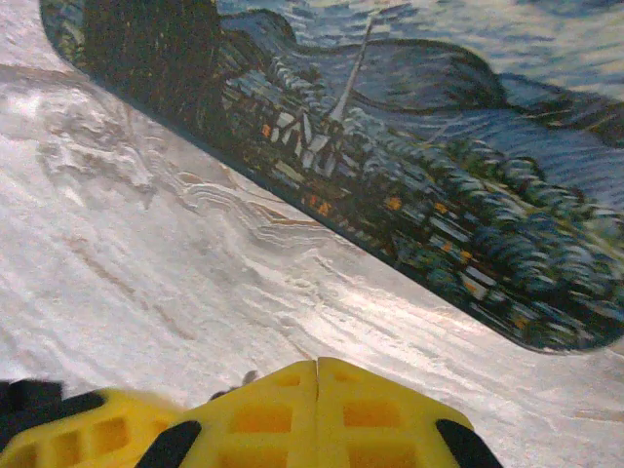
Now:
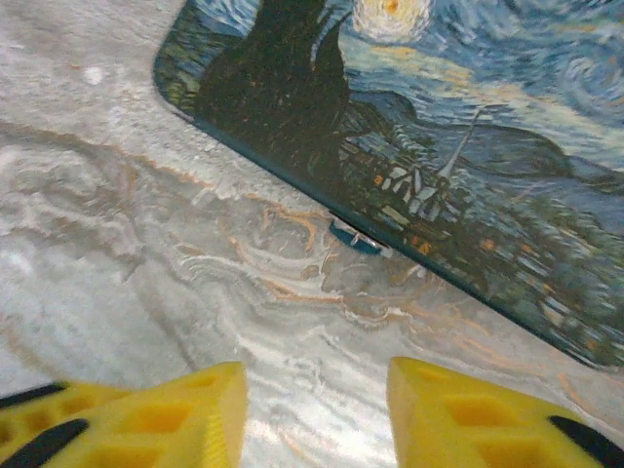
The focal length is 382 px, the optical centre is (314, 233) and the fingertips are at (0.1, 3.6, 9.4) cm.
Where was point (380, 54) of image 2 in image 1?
out of view
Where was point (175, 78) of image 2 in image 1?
[62, 30]
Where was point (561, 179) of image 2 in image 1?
[487, 112]
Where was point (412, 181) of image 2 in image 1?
[301, 129]
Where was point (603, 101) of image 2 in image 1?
out of view
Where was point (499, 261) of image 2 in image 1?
[408, 224]
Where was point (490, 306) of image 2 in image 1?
[402, 273]
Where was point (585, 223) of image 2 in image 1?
[520, 173]
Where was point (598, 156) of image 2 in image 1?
[545, 70]
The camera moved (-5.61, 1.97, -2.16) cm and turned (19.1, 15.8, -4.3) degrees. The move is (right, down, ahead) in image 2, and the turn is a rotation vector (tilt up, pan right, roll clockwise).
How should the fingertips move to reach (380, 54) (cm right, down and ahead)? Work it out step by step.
In image 1: out of view, so can't triangulate
Estimated depth ≈ 11.3 cm
Right of the camera = (x − centre x) × depth / focal length = (380 − 314) × 11.3 / 382 = 2.0 cm
Down from the camera = (y − centre y) × depth / focal length = (54 − 233) × 11.3 / 382 = -5.3 cm
From the fingertips = (right, down, depth) − fingertips = (2.0, -5.3, 11.3) − (0.1, 3.6, 9.4) = (1.9, -8.9, 1.9) cm
Between the fingers? no
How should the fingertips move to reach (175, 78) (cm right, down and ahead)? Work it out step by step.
In image 1: (62, 30)
Lens distortion: small
Without the rotation = (62, 30) rotated by (-19.1, -15.8, 4.3) degrees = (-60, 122)
Disparity in x = -60 − 175 = -235 px
Pixels from centre = -60 − 314 = -374 px
Depth = (focal length × move right − pixels from centre × move ahead) / disparity = (382 × (-5.61) − (-374) × (-2.16)) / (-235) = (-2143.02 − 807.84) / (-235) = -2950.86 / (-235) = 12.6 cm
Right of the camera = (x − centre x) × depth / focal length = (175 − 314) × 12.6 / 382 = -4.6 cm
Down from the camera = (y − centre y) × depth / focal length = (78 − 233) × 12.6 / 382 = -5.1 cm
From the fingertips = (right, down, depth) − fingertips = (-4.6, -5.1, 12.6) − (0.1, 3.6, 9.4) = (-4.7, -8.7, 3.2) cm
Between the fingers? no
